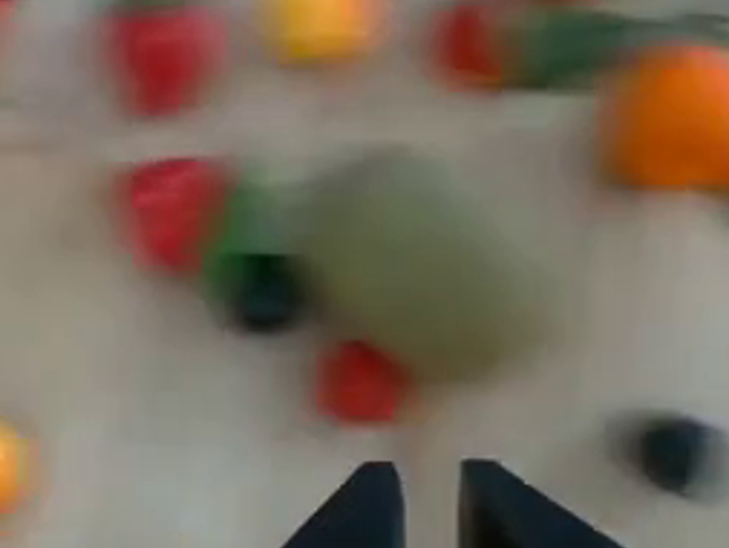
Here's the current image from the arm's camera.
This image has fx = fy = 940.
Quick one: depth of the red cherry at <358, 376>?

Approximately 0.251 m.

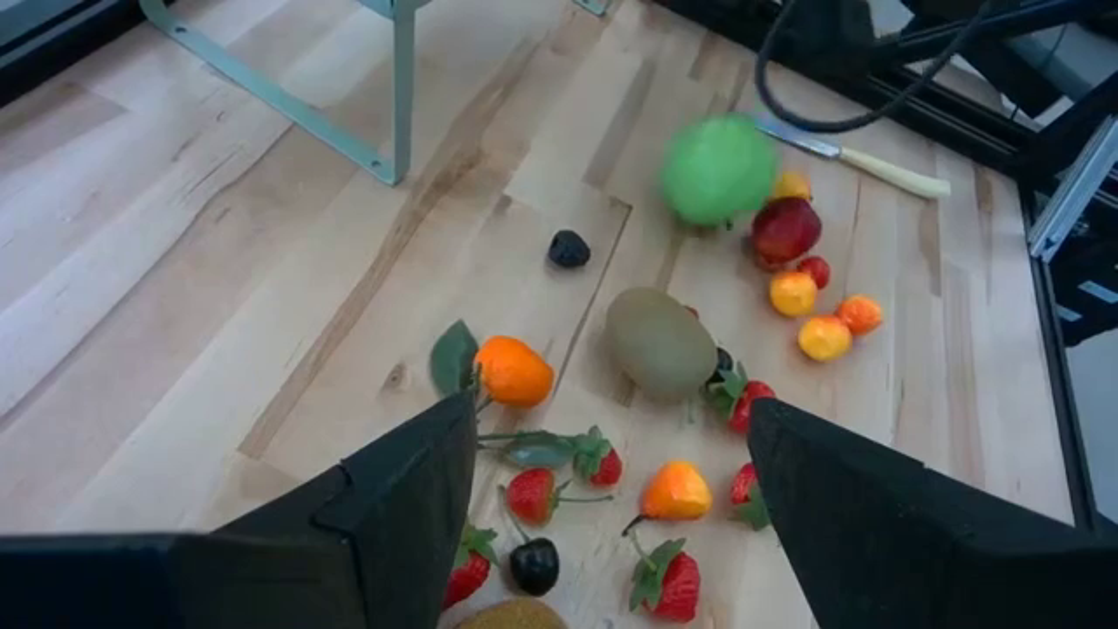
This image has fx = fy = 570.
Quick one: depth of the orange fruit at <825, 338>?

Approximately 0.373 m.

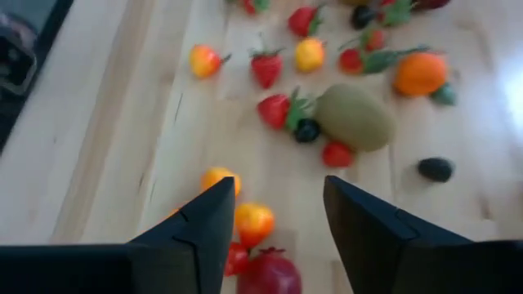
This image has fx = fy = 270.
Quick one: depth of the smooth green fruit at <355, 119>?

Approximately 0.224 m.

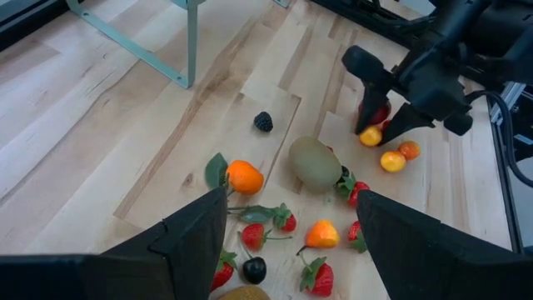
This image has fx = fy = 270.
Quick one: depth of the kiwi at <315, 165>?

Approximately 0.317 m.

